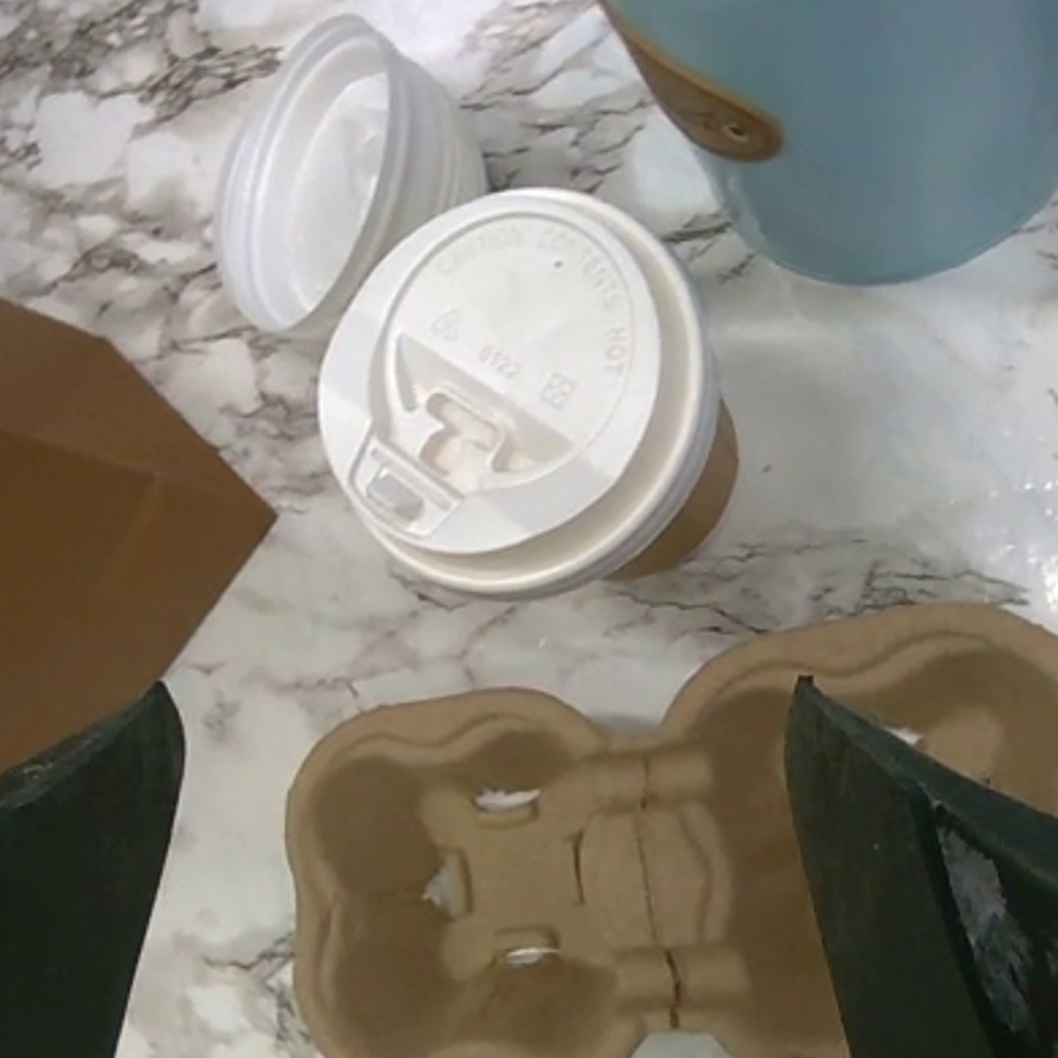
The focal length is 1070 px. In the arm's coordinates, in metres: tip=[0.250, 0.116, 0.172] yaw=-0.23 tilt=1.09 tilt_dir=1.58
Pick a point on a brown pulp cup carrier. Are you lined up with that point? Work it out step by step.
Brown pulp cup carrier: at (535, 891)
Spot straight below the gripper: (702, 731)
Offset right in the picture ~ -0.063 m
Offset up in the picture ~ -0.044 m
Picture right, in the arm's axes = (cos(yaw), sin(yaw)) = (cos(-0.23), sin(-0.23)) = (0.974, -0.228)
Picture up, in the arm's axes = (-sin(yaw), cos(yaw)) = (0.228, 0.974)
Move = offset right * picture right + offset up * picture up = -0.063 * (0.974, -0.228) + (-0.044) * (0.228, 0.974) = (-0.071, -0.028) m
Target = tip + move = (0.250, 0.116) + (-0.071, -0.028) = (0.179, 0.088) m
Length of the move = sqrt((-0.071)**2 + (-0.028)**2) = 0.076 m
Lined up (within 0.02 m)? 0.076 >= 0.02, so no
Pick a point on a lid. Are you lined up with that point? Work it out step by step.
Lid: at (313, 164)
Spot straight below the gripper: (702, 731)
Offset right in the picture ~ -0.118 m
Offset up in the picture ~ 0.178 m
Picture right, in the arm's axes = (cos(yaw), sin(yaw)) = (cos(-0.23), sin(-0.23)) = (0.974, -0.228)
Picture up, in the arm's axes = (-sin(yaw), cos(yaw)) = (0.228, 0.974)
Move = offset right * picture right + offset up * picture up = -0.118 * (0.974, -0.228) + 0.178 * (0.228, 0.974) = (-0.074, 0.200) m
Target = tip + move = (0.250, 0.116) + (-0.074, 0.200) = (0.176, 0.316) m
Length of the move = sqrt((-0.074)**2 + 0.200**2) = 0.213 m
Lined up (within 0.02 m)? 0.213 >= 0.02, so no
